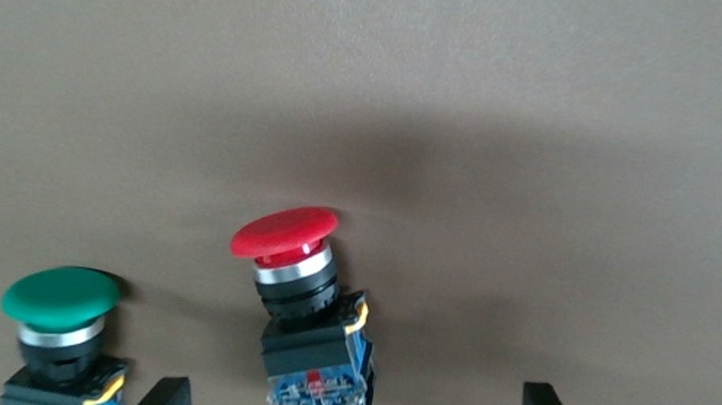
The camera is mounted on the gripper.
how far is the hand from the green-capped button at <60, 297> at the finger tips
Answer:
It's 12.3 cm.
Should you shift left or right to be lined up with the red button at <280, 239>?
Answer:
That's left.
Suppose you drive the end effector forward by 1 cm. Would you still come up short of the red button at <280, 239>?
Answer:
Yes.
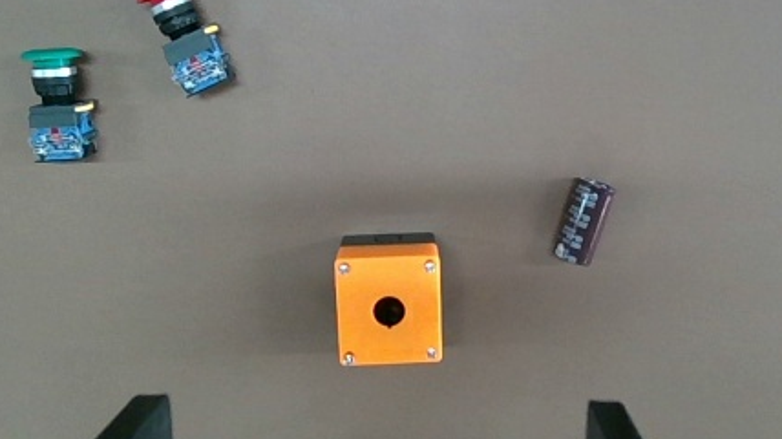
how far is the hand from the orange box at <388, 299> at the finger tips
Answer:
It's 33.8 cm.
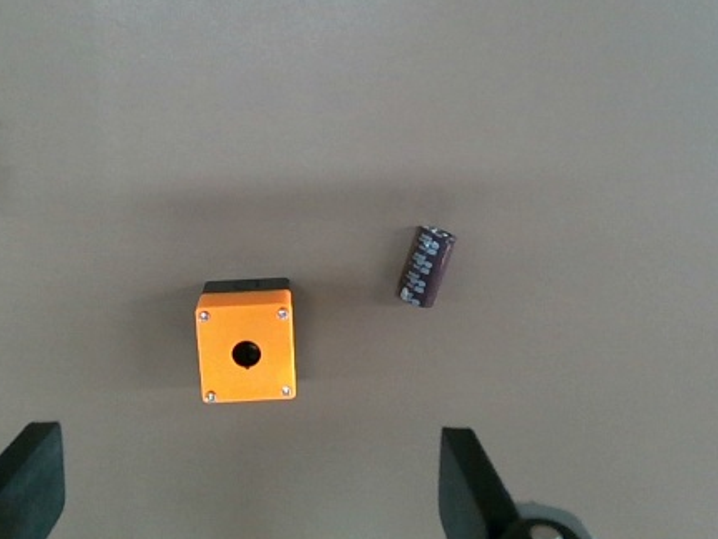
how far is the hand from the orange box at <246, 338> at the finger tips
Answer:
It's 32.5 cm.
